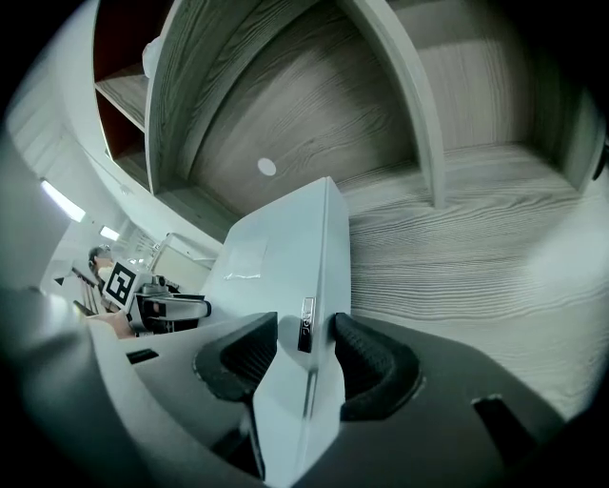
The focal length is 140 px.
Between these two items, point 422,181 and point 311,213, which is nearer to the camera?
point 311,213

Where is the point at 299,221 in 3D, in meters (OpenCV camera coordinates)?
(-0.006, -0.020, 0.134)

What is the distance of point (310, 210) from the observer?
0.135 metres

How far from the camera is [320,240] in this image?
116mm

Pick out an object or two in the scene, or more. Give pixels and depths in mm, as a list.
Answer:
- small metal label holder (306, 324): 95 mm

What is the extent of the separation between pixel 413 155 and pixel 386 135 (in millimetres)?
60

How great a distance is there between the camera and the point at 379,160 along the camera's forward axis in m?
0.231

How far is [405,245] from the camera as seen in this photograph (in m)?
0.146

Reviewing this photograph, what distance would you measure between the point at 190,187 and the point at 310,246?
1.844ft

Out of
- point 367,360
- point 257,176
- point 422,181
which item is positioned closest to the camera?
point 367,360

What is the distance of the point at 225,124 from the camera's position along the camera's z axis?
0.774 feet

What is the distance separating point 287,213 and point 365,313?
0.437 feet

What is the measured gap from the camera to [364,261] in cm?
17.0

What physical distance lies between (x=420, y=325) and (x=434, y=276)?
4.9 centimetres

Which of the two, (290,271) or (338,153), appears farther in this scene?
(338,153)

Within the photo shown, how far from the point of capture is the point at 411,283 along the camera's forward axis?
0.123 m

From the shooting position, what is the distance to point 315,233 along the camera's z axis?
0.397ft

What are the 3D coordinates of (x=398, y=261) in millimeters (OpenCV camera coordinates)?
(103, 21, 143)
